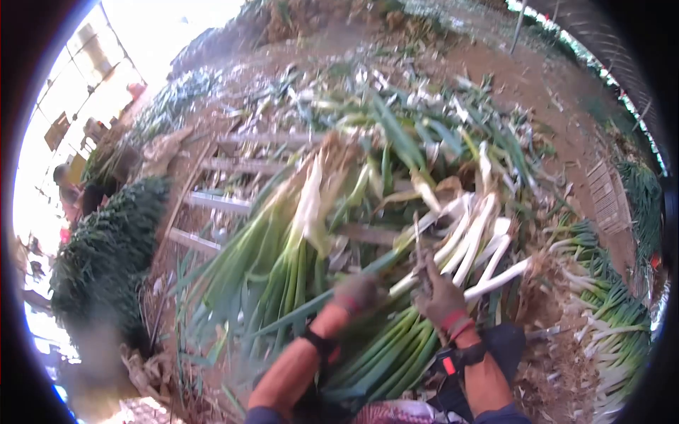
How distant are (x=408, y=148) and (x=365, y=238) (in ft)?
1.084

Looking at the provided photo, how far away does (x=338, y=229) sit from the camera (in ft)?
2.685

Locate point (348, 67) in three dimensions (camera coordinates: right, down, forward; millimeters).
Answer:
(10, -1244, 1378)

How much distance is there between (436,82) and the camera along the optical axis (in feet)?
4.151

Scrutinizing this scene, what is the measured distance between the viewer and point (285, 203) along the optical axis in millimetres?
631

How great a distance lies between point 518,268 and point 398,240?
33.0 centimetres

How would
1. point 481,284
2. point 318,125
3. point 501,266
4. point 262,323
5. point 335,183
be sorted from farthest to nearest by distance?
point 318,125, point 501,266, point 335,183, point 262,323, point 481,284

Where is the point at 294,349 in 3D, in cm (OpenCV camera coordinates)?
(-8.7, 20.7, 31.3)

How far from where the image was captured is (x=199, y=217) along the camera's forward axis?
3.644 ft

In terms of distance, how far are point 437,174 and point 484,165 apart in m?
0.174

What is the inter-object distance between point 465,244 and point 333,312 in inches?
14.85

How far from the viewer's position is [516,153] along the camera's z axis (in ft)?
2.976

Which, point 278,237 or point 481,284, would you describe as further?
point 278,237

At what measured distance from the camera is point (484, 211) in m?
0.511

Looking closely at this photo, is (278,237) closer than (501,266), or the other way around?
(278,237)

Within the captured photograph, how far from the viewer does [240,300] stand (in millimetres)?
533

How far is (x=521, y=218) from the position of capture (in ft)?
2.510

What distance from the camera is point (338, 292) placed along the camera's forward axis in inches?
17.65

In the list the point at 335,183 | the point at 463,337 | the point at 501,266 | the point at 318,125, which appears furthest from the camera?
the point at 318,125

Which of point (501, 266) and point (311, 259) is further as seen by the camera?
point (501, 266)

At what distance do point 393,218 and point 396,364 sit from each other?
0.534 meters

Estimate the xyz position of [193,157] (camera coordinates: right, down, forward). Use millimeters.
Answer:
(-1176, -520, 1301)

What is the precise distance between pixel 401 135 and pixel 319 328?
2.113 feet
